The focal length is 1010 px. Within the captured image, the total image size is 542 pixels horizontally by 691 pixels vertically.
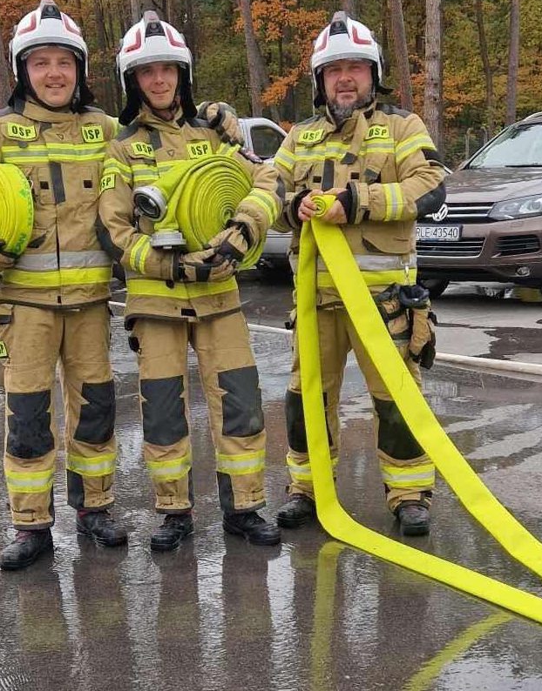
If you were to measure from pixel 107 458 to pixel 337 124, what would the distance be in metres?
1.76

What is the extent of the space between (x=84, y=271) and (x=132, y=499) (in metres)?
1.27

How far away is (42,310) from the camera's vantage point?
4.11 m

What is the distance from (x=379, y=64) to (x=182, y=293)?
1.30m

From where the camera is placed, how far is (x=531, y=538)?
393 centimetres

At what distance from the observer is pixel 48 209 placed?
13.4 feet

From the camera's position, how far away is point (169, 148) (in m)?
4.16

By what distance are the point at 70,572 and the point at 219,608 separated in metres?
0.73

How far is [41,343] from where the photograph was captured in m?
4.13

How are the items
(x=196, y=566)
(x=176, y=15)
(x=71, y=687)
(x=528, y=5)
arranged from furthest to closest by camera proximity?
1. (x=176, y=15)
2. (x=528, y=5)
3. (x=196, y=566)
4. (x=71, y=687)

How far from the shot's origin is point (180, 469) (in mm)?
4249

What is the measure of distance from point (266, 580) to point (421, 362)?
3.94 feet

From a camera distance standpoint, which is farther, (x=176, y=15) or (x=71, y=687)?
(x=176, y=15)

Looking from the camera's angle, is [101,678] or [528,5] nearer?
[101,678]

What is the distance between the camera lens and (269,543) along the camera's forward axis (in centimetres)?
423

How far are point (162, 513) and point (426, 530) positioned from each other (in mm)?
1110

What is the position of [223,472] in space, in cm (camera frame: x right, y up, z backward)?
(-20, -53, -426)

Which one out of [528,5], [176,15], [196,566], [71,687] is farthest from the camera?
[176,15]

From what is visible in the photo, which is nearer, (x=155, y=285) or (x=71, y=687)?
(x=71, y=687)

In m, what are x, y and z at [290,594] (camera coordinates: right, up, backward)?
(0.07, -0.91, -3.76)

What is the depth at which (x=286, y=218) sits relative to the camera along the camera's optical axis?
179 inches

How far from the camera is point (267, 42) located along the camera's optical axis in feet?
116

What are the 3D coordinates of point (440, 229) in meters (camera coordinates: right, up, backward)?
(1.58, 1.09, -9.43)
